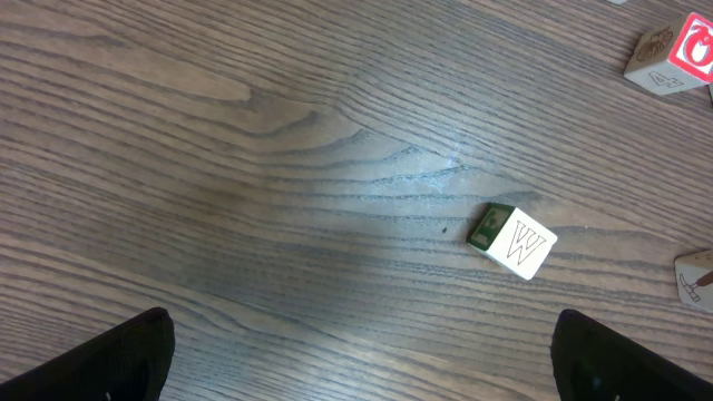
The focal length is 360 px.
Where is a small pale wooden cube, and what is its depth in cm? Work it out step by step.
Location: (670, 68)
Edges: (668, 23), (668, 94)
Apparent span = 94 - 23 = 71 px
True span ~ 4.0 cm
Depth = focal length * true span / apparent span = 360 * 4.0 / 71 = 20.3 cm
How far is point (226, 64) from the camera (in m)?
0.205
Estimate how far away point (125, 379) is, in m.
0.079
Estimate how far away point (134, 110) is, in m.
0.202
